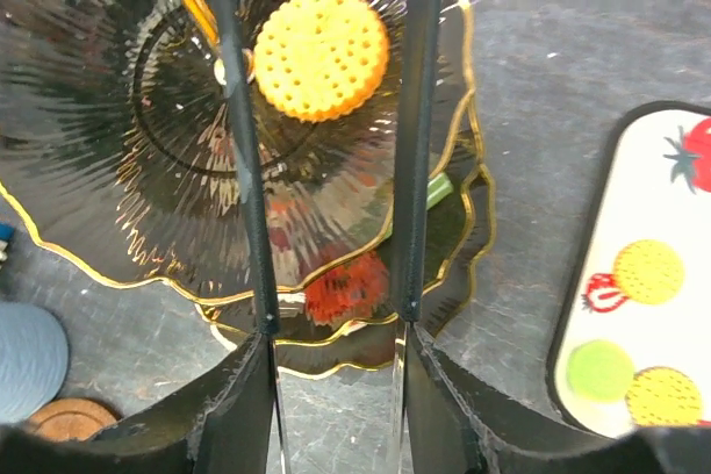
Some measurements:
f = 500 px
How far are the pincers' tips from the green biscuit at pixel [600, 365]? 0.286 metres
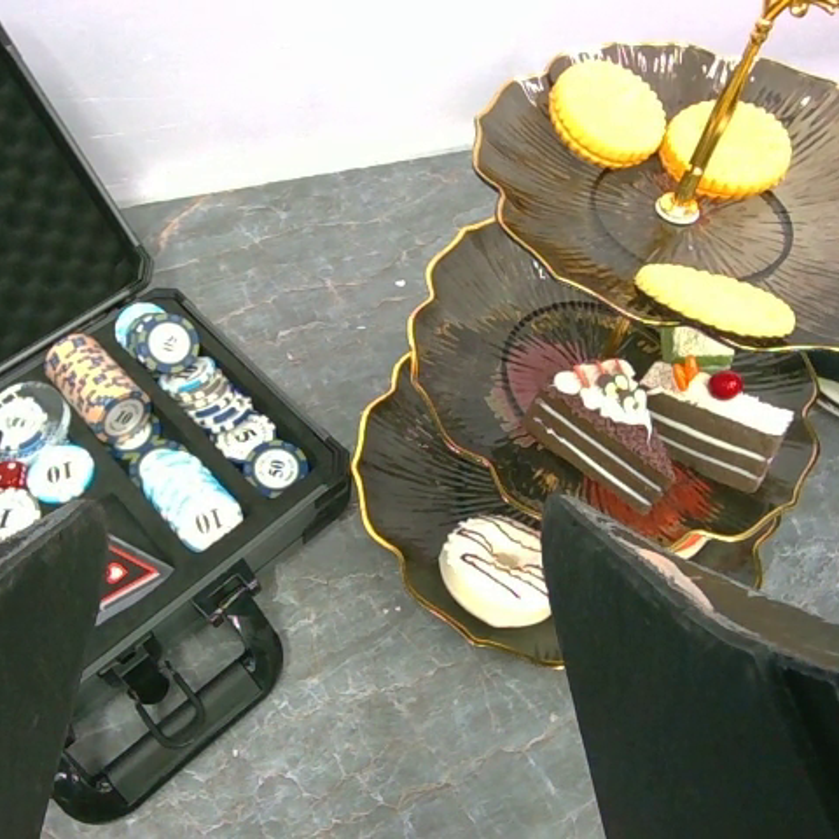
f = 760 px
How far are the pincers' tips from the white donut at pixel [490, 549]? 0.288 metres
